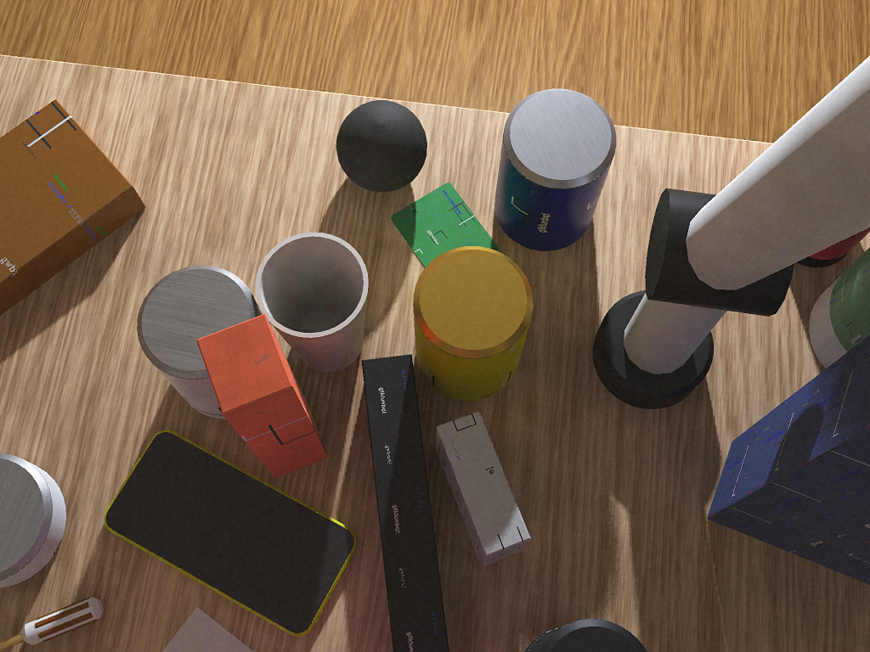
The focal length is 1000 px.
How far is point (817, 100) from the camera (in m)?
1.60
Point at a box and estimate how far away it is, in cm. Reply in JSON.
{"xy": [262, 396], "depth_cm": 51.9}
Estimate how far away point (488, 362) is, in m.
0.62
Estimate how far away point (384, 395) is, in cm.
66.5
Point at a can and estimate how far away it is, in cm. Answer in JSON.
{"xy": [552, 168], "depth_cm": 64.3}
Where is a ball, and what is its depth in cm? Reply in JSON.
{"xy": [381, 146], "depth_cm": 70.2}
